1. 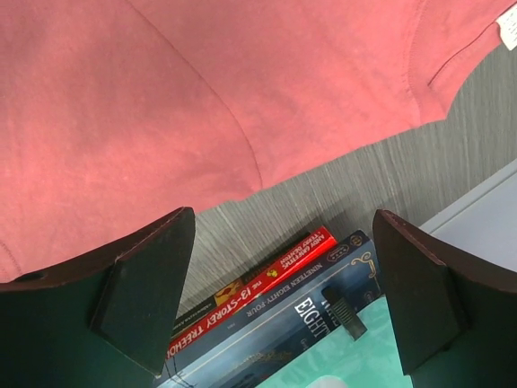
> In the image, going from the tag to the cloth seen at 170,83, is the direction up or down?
Down.
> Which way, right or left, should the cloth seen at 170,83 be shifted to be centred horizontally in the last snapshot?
Right.
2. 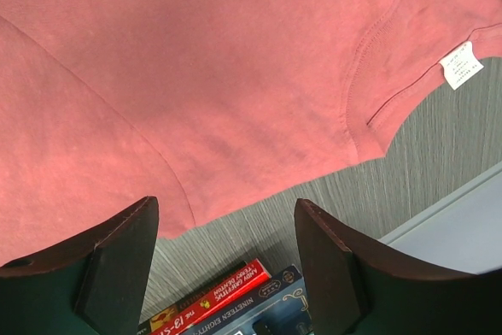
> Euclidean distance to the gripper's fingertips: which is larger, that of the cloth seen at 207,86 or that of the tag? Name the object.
The tag.
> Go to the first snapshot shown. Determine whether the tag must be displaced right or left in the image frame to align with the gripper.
Left.
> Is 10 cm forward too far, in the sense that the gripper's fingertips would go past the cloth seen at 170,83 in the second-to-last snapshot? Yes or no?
Yes.
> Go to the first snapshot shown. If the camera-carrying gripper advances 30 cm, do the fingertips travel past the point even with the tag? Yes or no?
Yes.
